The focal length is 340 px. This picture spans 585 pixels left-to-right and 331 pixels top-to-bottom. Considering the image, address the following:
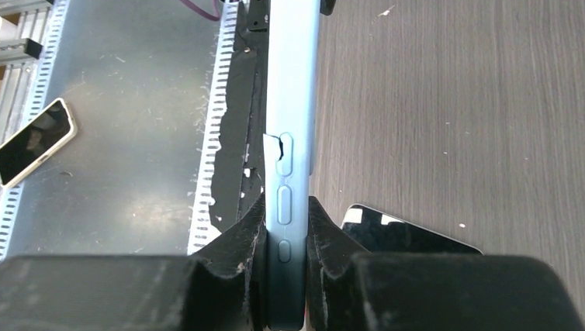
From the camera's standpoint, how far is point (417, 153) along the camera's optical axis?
38.2cm

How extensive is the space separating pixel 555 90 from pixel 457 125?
10.4 centimetres

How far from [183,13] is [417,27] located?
0.358m

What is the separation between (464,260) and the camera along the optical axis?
0.034 m

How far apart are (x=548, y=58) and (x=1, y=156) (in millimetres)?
813

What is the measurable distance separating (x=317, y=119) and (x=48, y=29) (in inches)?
22.17

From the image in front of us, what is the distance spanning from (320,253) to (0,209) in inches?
27.40

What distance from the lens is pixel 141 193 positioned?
484 mm

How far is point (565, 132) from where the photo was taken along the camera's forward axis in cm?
34.1

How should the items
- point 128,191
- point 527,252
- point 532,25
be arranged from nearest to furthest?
point 527,252 → point 532,25 → point 128,191

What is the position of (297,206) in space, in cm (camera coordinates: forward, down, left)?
(9.2, 1.1, -0.1)

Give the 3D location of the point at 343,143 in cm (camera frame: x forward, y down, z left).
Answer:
(41.0, -2.7, -6.2)

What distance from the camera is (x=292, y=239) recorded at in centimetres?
9.4

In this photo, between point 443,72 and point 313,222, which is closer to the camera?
point 313,222

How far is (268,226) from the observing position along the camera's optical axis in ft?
0.306

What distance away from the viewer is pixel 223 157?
45.4cm

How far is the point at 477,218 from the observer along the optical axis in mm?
349

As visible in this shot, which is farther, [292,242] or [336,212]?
[336,212]

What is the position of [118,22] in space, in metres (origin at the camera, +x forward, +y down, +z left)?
(0.573, -0.246, 0.299)

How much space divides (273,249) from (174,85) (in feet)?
1.538

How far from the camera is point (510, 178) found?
1.141ft

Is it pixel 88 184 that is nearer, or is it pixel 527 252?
pixel 527 252

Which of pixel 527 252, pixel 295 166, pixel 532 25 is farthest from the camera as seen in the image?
pixel 532 25
